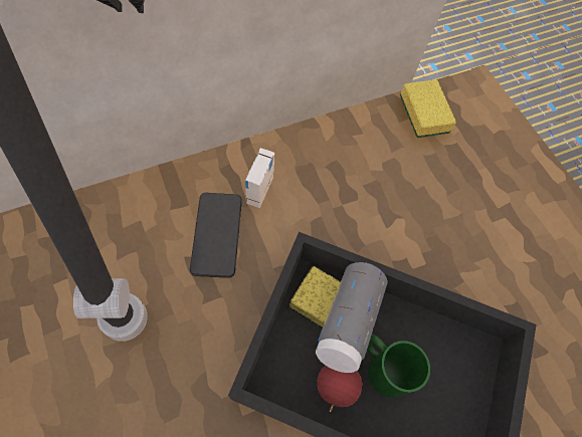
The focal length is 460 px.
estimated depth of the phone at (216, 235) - 0.789 meters
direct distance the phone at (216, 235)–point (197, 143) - 0.454 meters
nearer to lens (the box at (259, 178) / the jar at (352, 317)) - the jar
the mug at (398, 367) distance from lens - 0.716 meters
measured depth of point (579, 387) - 0.727 meters
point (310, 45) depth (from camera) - 1.023 meters
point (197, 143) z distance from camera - 1.169 meters
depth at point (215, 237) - 0.787 meters
